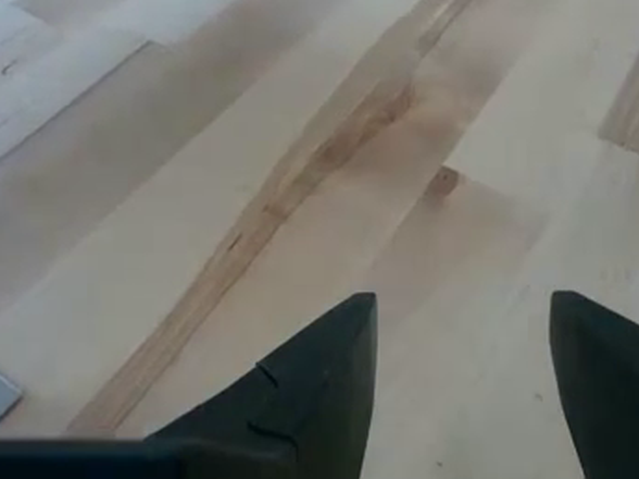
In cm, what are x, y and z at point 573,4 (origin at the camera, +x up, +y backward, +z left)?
(11.0, -26.0, -11.8)

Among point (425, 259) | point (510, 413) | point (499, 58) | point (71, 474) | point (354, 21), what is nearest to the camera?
point (71, 474)

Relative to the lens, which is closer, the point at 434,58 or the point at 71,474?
the point at 71,474

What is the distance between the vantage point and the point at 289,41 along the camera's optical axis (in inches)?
10.32

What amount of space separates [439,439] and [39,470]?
0.138 metres

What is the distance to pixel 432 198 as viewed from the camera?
0.206m

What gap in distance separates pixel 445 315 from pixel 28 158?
0.533ft

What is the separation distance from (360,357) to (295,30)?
0.696 feet

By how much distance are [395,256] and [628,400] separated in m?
0.123

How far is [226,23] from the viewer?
27.3cm

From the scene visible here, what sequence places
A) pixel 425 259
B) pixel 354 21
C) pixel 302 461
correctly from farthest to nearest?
pixel 354 21
pixel 425 259
pixel 302 461

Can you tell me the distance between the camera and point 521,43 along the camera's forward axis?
24.8cm

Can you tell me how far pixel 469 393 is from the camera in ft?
0.546

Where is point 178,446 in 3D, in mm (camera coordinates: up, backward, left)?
(-12, -38, 8)

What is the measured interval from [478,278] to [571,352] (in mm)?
95

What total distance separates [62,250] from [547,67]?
0.642 feet

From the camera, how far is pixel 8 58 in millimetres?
271

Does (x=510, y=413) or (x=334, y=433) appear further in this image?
(x=510, y=413)

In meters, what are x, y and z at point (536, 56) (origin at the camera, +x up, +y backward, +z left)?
(0.079, -0.243, -0.093)

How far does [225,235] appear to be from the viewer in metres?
0.207

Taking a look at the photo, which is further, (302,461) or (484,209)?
(484,209)

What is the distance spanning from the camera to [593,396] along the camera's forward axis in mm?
84

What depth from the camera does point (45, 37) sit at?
10.91 inches
